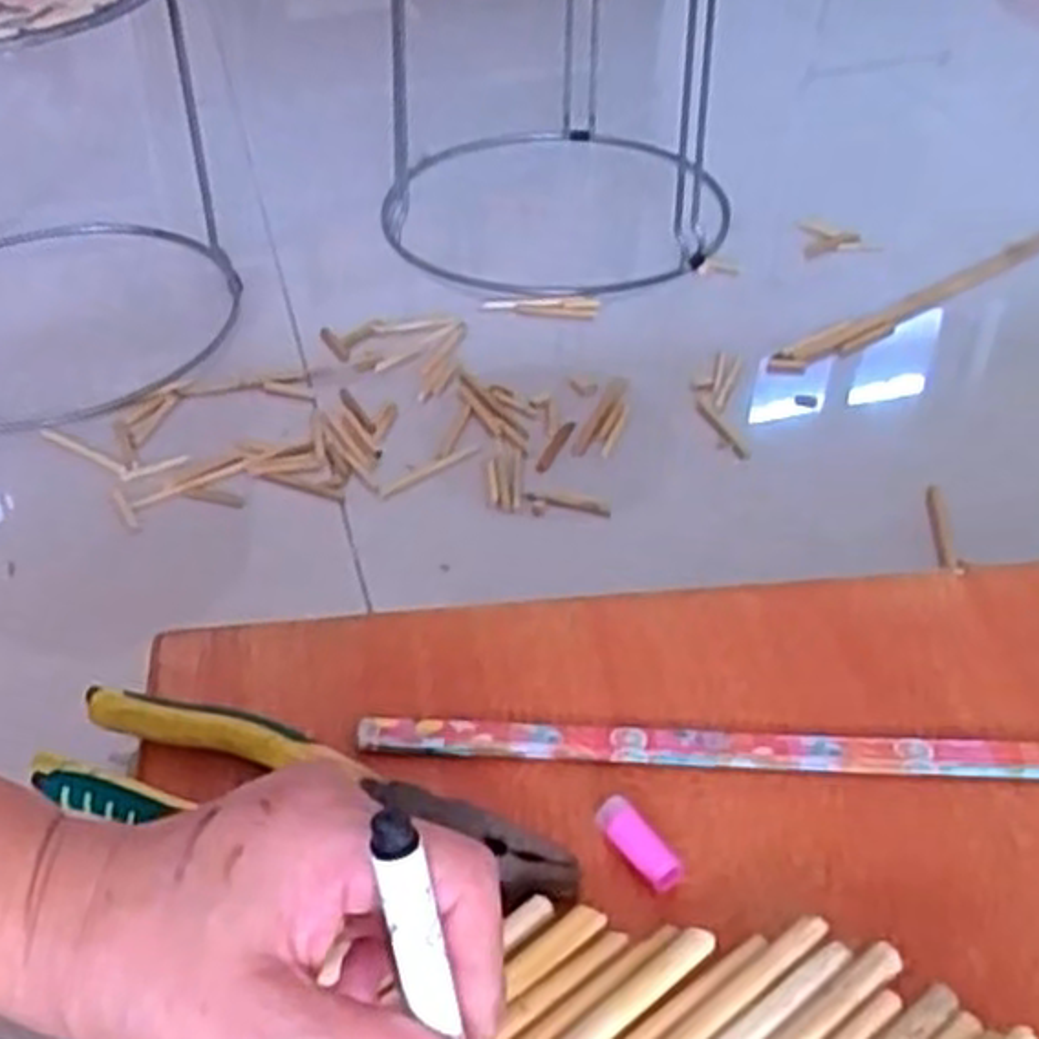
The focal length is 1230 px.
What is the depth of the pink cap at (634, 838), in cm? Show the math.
Edges: (602, 803), (675, 885)
Physical size ~ 3.7 cm
Size in the image = sqrt((675 - 602)**2 + (885 - 803)**2) = 110 px
Depth = focal length * physical size / size in the image = 1230 * 3.7 / 110 = 41.4 cm
